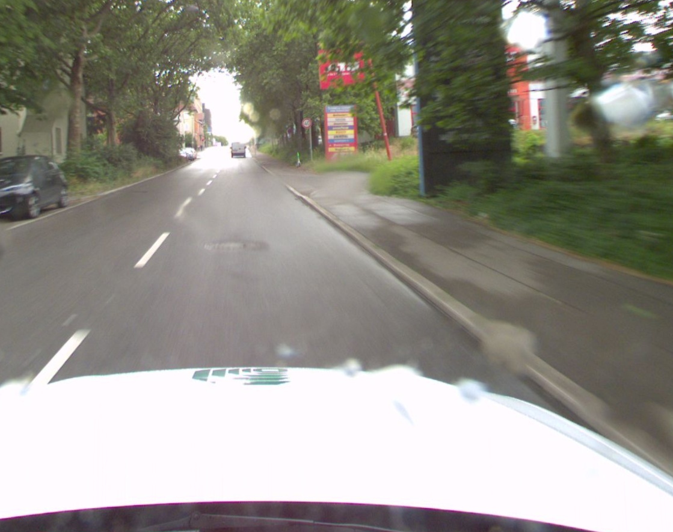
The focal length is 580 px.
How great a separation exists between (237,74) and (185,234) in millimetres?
38807

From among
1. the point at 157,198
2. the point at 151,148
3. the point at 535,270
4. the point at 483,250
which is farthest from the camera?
the point at 151,148

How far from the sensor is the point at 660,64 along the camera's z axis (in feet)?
65.4

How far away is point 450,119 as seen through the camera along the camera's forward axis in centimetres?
1313

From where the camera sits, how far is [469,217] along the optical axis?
36.9 feet

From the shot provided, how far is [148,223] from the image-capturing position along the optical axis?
1176 centimetres

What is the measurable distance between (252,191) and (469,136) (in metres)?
8.87

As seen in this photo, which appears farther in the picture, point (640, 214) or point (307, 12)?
point (307, 12)

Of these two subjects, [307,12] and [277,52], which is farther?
[277,52]

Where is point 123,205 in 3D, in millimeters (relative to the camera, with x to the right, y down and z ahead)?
(-5982, -1589, 15621)

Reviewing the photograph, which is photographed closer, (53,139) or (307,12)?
(307,12)

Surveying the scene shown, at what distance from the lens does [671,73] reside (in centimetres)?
2021

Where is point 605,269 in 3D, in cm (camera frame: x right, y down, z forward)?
(277, -4, 693)

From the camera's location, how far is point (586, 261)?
7.44 m

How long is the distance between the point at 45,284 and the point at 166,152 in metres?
33.4

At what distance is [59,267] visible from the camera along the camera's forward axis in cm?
741

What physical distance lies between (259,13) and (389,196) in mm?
6556

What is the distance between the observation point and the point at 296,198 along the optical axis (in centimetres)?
1766

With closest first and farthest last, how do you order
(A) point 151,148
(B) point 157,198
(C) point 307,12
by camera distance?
(C) point 307,12 < (B) point 157,198 < (A) point 151,148

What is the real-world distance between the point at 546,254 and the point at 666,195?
1.41 meters

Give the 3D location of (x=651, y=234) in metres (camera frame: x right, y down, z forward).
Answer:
(3.30, -0.41, 7.04)

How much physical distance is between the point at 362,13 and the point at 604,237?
618cm

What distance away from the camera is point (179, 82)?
4918cm
